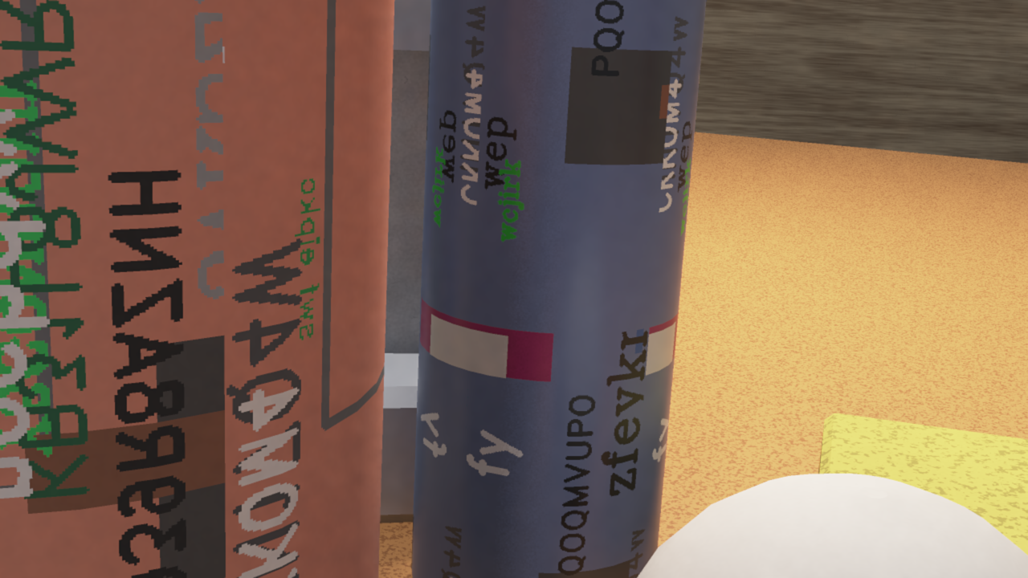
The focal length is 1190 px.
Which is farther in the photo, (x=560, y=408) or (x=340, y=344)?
(x=560, y=408)

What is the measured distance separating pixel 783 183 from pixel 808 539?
78.6cm

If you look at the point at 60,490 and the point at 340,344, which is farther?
the point at 340,344

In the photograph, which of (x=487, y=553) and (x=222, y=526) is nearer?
(x=222, y=526)

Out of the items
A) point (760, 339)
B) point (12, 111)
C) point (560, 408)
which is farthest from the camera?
point (760, 339)

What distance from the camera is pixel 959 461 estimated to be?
264 millimetres

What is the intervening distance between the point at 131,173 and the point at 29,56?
1.4cm

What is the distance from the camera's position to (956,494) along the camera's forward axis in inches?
9.64

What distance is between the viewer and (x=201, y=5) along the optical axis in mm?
116

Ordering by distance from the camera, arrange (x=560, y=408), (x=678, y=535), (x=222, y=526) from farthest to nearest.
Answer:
(x=560, y=408) → (x=678, y=535) → (x=222, y=526)

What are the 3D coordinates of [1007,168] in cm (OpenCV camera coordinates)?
(44.6, -10.8, 107.1)

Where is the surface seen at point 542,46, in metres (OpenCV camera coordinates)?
(0.005, -0.043, 0.208)

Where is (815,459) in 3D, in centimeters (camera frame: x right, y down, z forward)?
(8.8, 5.0, 34.7)

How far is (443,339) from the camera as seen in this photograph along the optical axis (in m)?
0.230

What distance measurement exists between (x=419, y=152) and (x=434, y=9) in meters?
0.073

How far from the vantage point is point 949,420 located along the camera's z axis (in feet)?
1.271

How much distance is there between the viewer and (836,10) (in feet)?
8.277

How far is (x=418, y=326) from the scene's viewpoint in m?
0.305

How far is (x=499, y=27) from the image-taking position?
0.209 m

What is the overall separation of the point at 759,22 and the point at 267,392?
99.15 inches

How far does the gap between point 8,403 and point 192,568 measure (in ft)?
0.090

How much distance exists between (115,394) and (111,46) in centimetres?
3.4

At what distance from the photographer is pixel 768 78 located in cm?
255.0
